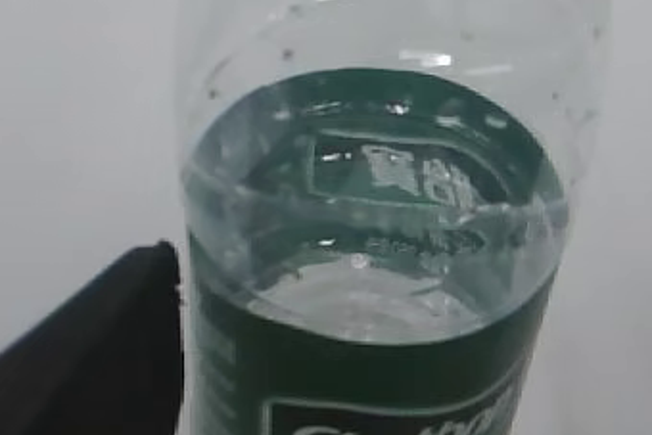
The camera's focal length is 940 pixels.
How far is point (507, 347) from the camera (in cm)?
13.5
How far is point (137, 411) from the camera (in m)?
0.103
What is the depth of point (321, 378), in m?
0.128
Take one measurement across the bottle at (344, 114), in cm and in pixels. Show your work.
Real span ≈ 12.6 cm
Opposite edges: (179, 114), (595, 114)
Span in pixels = 595 - 179 = 416 px
